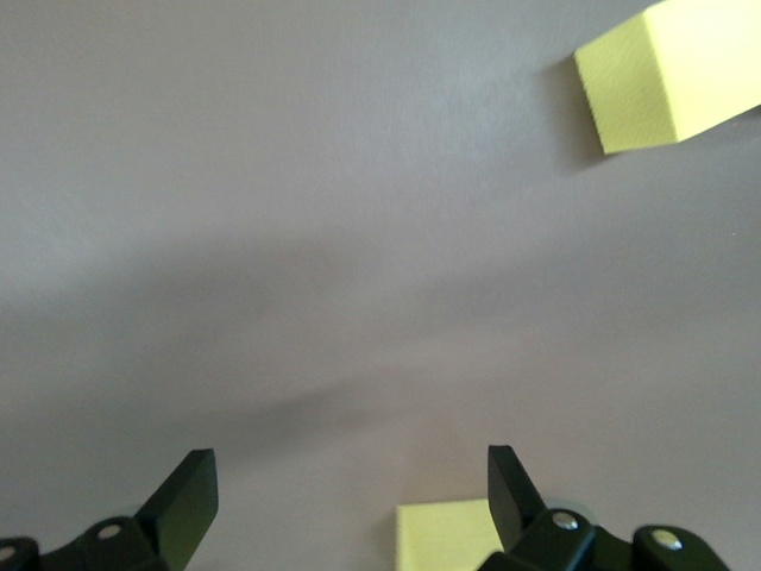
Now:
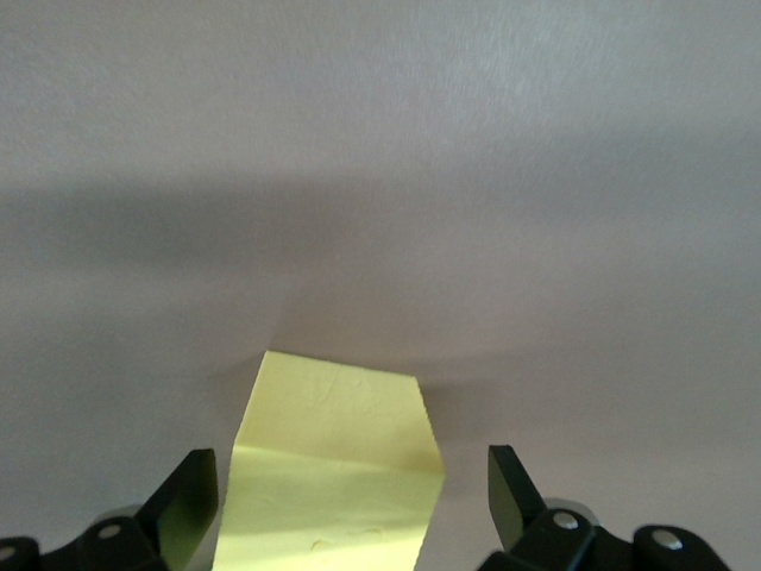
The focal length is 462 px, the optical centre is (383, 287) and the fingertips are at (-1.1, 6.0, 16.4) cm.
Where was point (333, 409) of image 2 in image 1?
[453, 540]
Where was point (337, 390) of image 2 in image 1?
[451, 524]
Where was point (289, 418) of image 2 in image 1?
[431, 552]
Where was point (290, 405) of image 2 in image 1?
[425, 543]
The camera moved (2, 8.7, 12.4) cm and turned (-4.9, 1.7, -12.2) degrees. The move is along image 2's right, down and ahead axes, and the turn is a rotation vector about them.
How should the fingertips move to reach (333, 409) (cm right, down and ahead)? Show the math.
Match in image 1: (453, 540)
Lens distortion: small
Corrected for the turn = (453, 540) rotated by (4.9, -1.7, 12.2) degrees = (388, 498)
Disparity in y = 498 - 409 = 89 px
Pixels from centre = 498 - 287 = 211 px
Depth = (focal length * move down - pixels from centre * move ahead) / disparity = (462 * 8.7 - 211 * 12.4) / 89 = (4019.4 - 2616.4) / 89 = 1403 / 89 = 15.8 cm
Right of the camera = (x - centre x) * depth / focal length = (333 - 383) * 15.8 / 462 = -1.7 cm
Down from the camera = (y - centre y) * depth / focal length = (409 - 287) * 15.8 / 462 = 4.2 cm
Offset = (right, down, depth) - fingertips = (-1.7, 4.2, 15.8) - (-1.1, 6.0, 16.4) = (-0.6, -1.8, -0.6) cm
Is that point where the fingertips would close? no
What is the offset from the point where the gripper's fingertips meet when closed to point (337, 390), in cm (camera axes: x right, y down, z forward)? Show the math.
Match in image 1: (451, 524)
Lens distortion: small
Corrected for the turn = (451, 524) rotated by (4.9, -1.7, 12.2) degrees = (389, 483)
Disparity in y = 483 - 390 = 93 px
Pixels from centre = 483 - 287 = 196 px
Depth = (focal length * move down - pixels from centre * move ahead) / disparity = (462 * 8.7 - 196 * 12.4) / 93 = (4019.4 - 2430.4) / 93 = 1589 / 93 = 17.1 cm
Right of the camera = (x - centre x) * depth / focal length = (337 - 383) * 17.1 / 462 = -1.7 cm
Down from the camera = (y - centre y) * depth / focal length = (390 - 287) * 17.1 / 462 = 3.8 cm
Offset = (right, down, depth) - fingertips = (-1.7, 3.8, 17.1) - (-1.1, 6.0, 16.4) = (-0.6, -2.2, 0.7) cm
Is that point where the fingertips would close? no
